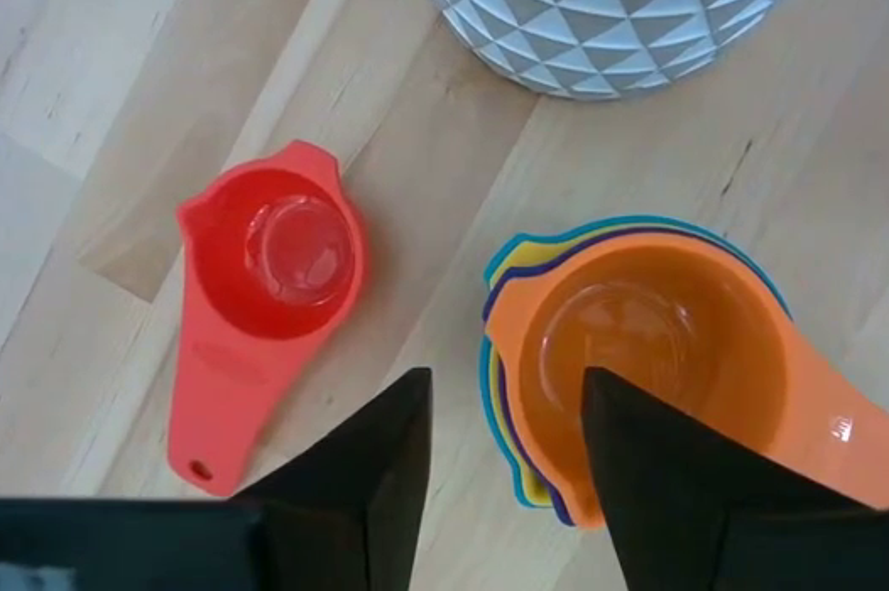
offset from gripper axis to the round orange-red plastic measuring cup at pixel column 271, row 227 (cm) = left by 7.7; up by 1.0
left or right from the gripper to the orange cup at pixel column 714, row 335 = right
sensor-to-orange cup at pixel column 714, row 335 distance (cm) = 15.2
